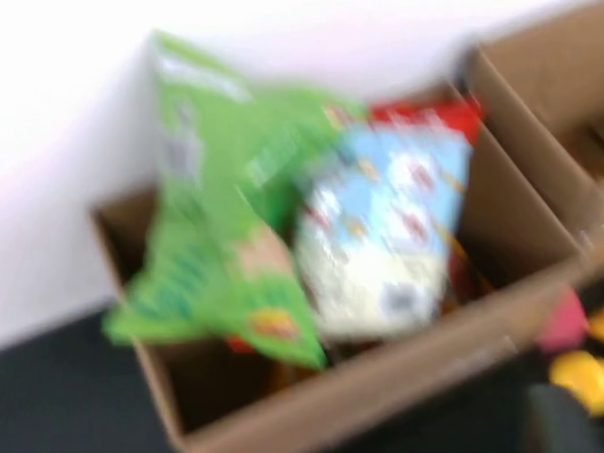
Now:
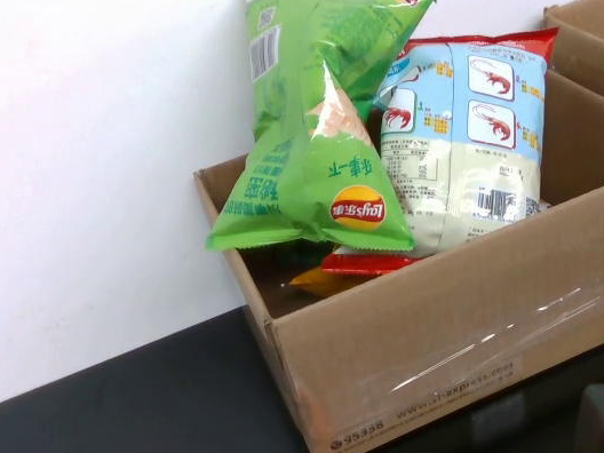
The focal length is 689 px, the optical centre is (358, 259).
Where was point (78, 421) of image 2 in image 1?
out of view
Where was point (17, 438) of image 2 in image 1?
out of view
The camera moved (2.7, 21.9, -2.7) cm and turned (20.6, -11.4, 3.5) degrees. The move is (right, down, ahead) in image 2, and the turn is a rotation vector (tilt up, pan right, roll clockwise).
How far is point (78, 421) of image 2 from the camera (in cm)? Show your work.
Match in image 1: out of view, so can't triangulate
Depth by eye ≈ 57.6 cm
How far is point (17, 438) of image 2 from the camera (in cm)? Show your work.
Match in image 1: out of view, so can't triangulate
Depth by eye ≈ 57.2 cm
